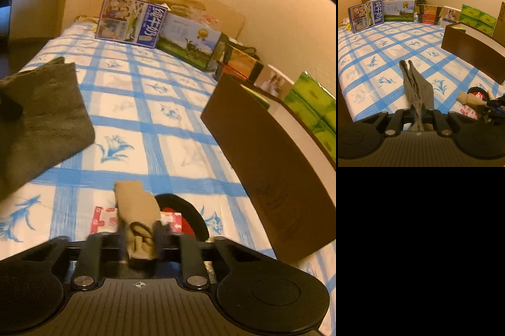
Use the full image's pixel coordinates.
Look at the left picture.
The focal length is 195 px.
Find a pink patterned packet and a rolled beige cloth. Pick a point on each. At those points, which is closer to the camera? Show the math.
Pink patterned packet: at (103, 217), depth ≈ 18.4 cm
Rolled beige cloth: at (138, 207), depth ≈ 14.0 cm
Depths: 14.0 < 18.4
Closer: rolled beige cloth
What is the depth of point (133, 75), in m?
0.444
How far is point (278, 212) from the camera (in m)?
0.217
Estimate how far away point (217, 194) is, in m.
0.253
